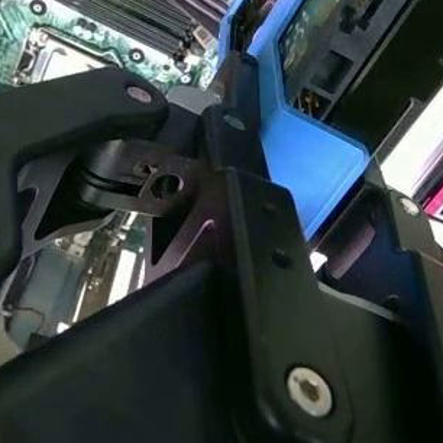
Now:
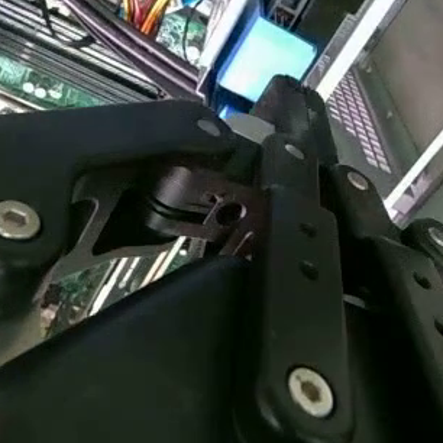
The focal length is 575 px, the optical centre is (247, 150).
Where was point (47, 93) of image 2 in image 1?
[92, 35]
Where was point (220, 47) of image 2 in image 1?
out of view
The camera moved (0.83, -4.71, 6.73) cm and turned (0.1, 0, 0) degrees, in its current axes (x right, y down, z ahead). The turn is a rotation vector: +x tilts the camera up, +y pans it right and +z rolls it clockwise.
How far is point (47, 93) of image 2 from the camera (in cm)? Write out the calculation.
Same point in image 1: (92, 35)
Lens distortion: small
With the camera's turn undone = (92, 35) rotated by (-0.1, 0, 0) degrees = (92, 36)
Shift in y = 36 − 93 = -57 px
Pixels from centre = 36 − 150 = -114 px
Depth = (focal length × move down − pixels from centre × move ahead) ÷ shift = (575 × (-4.71) − (-114) × 6.73) ÷ (-57) = (-2708.25 − (-767.22)) ÷ (-57) = -1941.03 ÷ (-57) = 34.1 cm
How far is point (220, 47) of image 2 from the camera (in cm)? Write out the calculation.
Same point in image 1: out of view, so can't triangulate
Estimated depth ≈ 19.2 cm
